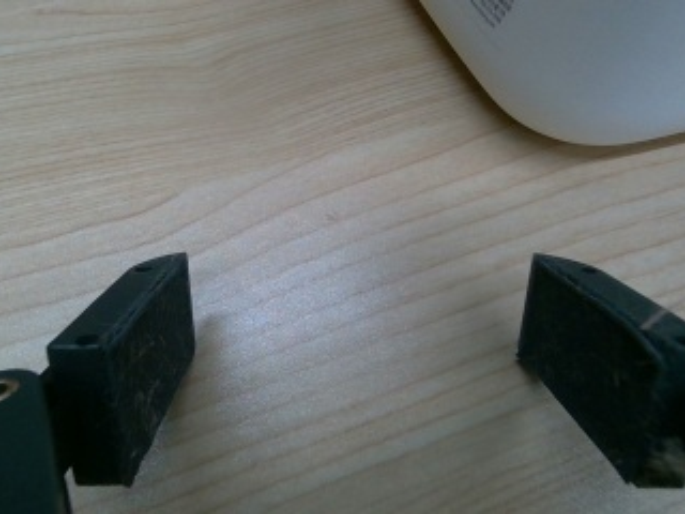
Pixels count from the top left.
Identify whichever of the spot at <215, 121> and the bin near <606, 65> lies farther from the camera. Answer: the spot at <215, 121>
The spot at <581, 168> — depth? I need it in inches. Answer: Roughly 7.1 inches.
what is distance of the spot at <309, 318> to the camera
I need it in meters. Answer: About 0.143 meters.
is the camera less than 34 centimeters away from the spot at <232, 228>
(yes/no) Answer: yes
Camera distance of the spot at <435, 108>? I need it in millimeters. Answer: 185 millimeters or so.
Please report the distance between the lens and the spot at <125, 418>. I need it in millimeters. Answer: I'd say 68 millimeters.
